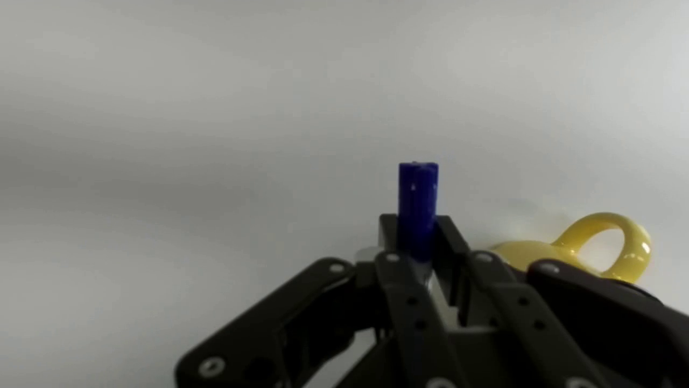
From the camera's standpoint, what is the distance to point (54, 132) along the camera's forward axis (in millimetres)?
270

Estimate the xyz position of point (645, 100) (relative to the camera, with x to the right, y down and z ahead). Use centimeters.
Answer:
(20.5, -6.5, 27.1)

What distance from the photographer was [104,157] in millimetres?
274

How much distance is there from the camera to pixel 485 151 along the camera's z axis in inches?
10.88

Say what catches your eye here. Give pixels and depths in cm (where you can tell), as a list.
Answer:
- cap [417, 199]: 14.8 cm
- mug [529, 254]

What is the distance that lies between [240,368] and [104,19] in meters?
0.264

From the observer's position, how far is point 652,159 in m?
0.280

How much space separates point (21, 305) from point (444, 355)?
0.345m

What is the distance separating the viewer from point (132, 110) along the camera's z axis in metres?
0.267

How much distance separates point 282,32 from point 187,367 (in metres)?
0.226

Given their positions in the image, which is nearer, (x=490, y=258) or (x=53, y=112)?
(x=490, y=258)

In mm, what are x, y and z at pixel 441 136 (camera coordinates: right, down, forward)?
(66, -41, 274)

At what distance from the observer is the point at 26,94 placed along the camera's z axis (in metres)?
0.264

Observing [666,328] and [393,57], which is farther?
[393,57]

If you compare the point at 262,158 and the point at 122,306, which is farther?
the point at 122,306

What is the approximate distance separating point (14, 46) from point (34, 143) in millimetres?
63

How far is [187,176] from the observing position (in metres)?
0.278

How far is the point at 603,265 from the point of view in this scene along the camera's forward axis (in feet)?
0.974
